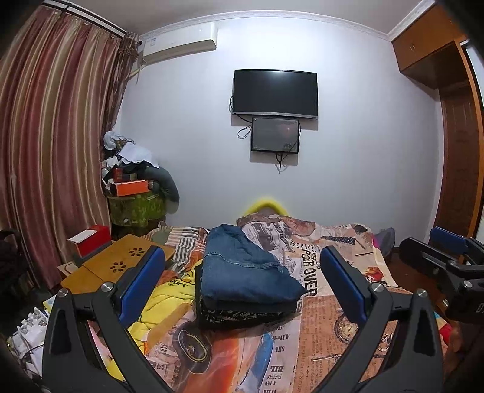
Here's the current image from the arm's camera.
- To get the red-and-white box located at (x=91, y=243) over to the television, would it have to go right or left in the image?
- right
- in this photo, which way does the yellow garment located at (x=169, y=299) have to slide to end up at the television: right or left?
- right
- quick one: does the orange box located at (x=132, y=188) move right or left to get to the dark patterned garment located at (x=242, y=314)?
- right
